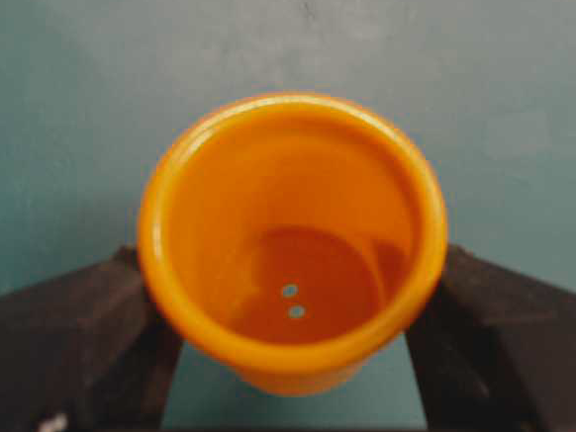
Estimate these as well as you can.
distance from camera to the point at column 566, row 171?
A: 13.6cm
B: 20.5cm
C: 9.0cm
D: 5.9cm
B
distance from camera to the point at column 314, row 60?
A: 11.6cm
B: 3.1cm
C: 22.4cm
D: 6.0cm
C
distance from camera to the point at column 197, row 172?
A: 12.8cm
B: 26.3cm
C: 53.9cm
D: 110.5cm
A
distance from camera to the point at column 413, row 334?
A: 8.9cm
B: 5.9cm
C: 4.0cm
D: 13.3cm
D
